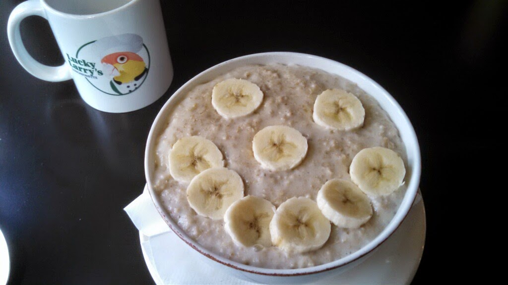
1. Before I do anything, I need to know how wide the oatmeal at (277, 184) is. Answer in meters. Round it.
0.14
2. Need the white saucer at (377, 265)'s length. Answer in meters. Round it.
0.15
3. Hey, how wide's the banana slice at (299, 226), in meters? Round it.
0.03
